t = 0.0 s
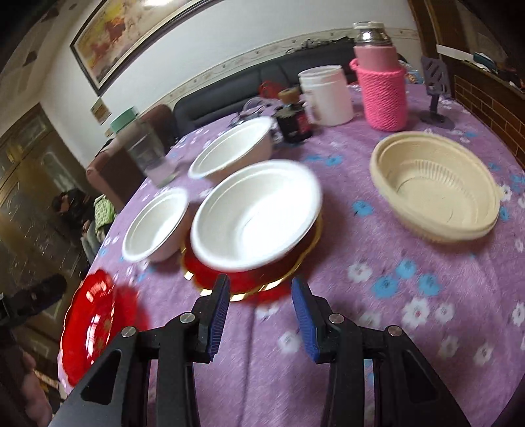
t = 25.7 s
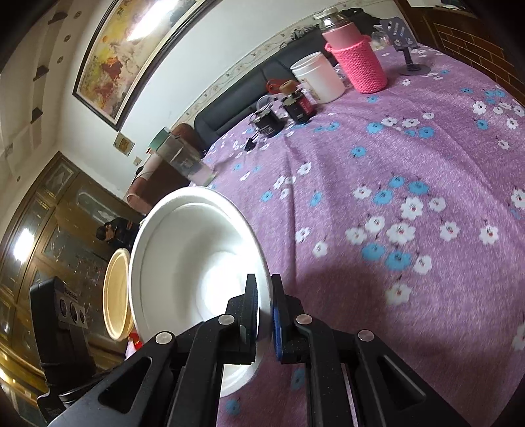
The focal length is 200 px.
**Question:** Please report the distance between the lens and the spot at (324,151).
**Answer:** 28.1 cm

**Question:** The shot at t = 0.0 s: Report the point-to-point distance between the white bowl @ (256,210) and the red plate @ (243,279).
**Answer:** 8.6 cm

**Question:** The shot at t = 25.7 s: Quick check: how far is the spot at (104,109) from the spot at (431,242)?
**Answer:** 284.6 cm

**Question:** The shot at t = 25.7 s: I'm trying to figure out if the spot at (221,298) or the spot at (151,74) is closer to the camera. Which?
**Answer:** the spot at (221,298)

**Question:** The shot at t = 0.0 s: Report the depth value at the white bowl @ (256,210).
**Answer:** 23.6 cm

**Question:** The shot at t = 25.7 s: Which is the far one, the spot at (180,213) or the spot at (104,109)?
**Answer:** the spot at (104,109)

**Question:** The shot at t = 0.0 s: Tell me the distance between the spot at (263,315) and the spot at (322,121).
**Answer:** 33.1 cm

